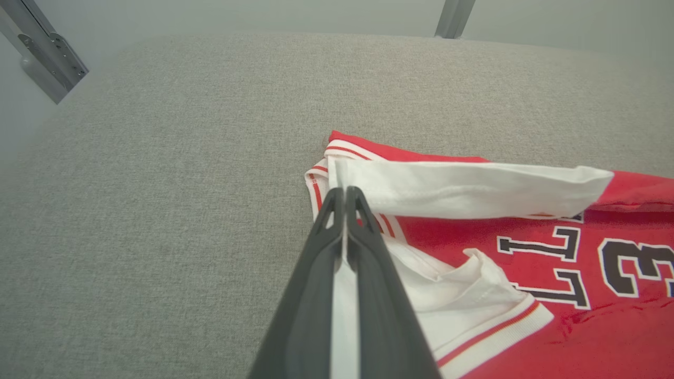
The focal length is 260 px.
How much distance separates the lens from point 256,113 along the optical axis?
0.830 feet

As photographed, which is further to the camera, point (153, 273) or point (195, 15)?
point (195, 15)

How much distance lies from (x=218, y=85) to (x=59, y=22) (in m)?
0.70

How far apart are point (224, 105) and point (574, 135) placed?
35.9 cm

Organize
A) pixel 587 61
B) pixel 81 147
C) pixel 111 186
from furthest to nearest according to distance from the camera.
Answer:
pixel 587 61
pixel 81 147
pixel 111 186

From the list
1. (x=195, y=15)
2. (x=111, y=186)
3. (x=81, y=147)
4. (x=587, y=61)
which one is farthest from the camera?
(x=195, y=15)

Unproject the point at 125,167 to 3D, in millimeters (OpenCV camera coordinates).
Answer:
(-182, -12, 216)

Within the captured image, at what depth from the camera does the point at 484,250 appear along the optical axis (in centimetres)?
18.4

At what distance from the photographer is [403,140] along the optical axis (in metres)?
0.24

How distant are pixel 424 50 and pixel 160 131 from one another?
0.33m

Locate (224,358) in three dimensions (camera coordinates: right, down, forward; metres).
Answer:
(-0.067, 0.106, 0.149)

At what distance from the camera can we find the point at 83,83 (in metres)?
0.30

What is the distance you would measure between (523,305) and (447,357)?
55 mm

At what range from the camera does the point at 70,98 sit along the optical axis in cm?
28.6

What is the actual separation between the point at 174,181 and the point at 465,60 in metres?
0.36

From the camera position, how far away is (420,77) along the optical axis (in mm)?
300

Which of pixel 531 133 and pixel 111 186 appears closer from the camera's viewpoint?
pixel 111 186

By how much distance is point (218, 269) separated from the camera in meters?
0.17

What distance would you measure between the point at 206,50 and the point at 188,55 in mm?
24

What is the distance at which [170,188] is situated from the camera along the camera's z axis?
204 millimetres

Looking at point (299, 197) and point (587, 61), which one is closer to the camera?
point (299, 197)

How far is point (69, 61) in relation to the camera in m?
0.65

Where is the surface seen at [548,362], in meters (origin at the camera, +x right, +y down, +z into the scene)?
(0.128, 0.110, 0.147)
